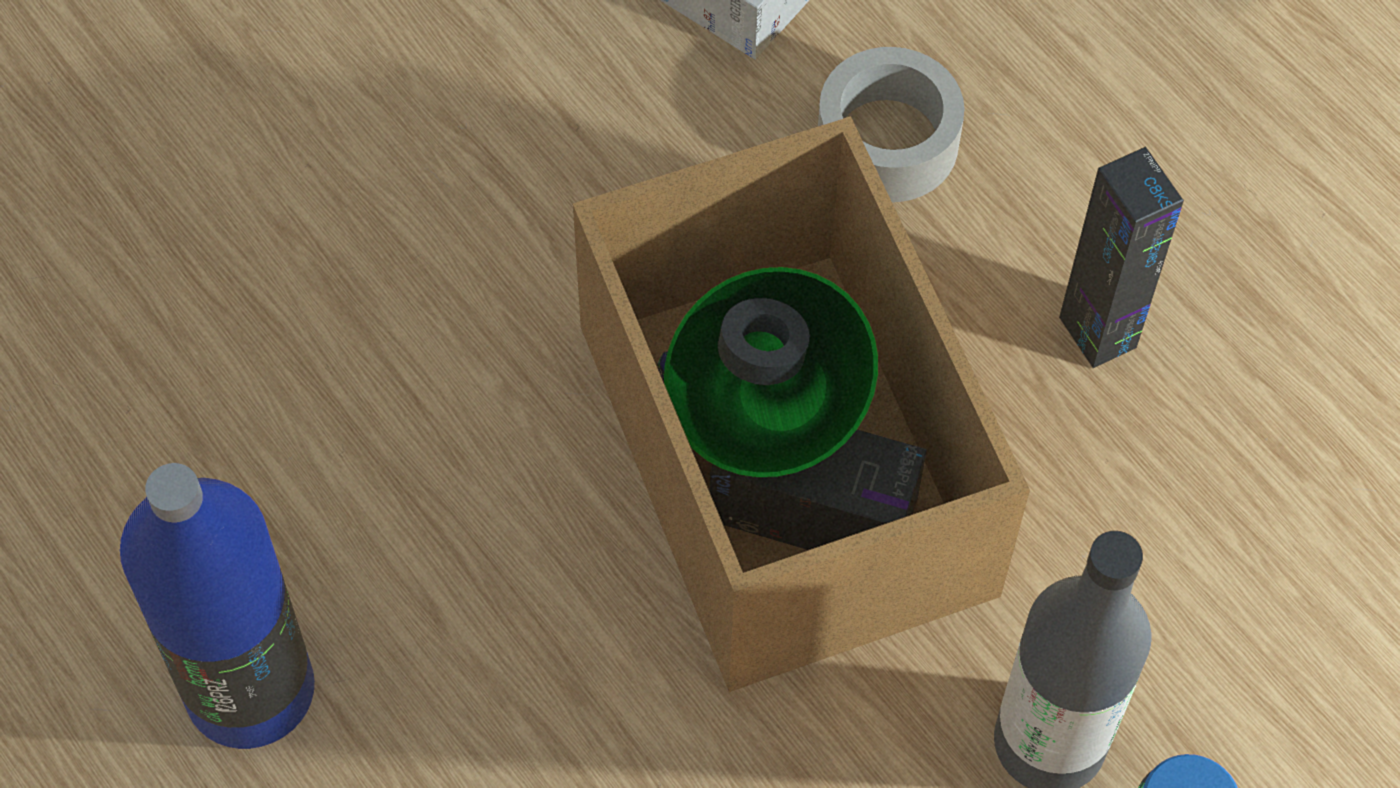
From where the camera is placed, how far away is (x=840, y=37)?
2042mm

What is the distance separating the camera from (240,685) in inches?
65.89

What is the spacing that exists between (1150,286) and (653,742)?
46.3 centimetres

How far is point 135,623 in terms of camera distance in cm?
181.1

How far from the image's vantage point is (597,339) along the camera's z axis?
1859mm

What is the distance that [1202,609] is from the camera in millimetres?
1822

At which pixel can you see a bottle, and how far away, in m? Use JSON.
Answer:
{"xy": [218, 607], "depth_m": 1.568}

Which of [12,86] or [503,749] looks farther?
[12,86]

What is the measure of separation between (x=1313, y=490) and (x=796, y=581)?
424 mm

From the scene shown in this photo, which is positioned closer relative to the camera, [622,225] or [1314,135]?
[622,225]

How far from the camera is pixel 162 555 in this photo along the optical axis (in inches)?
60.74

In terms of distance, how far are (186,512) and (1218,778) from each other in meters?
0.653

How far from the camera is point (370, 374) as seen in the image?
190.2 cm

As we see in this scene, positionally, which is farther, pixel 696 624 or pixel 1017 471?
pixel 696 624

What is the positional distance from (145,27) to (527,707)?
2.084 ft

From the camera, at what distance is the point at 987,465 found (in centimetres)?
171.6

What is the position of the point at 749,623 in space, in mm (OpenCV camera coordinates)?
(32, 147, 1696)

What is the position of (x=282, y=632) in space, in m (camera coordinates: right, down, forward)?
(-0.262, 0.149, 1.665)
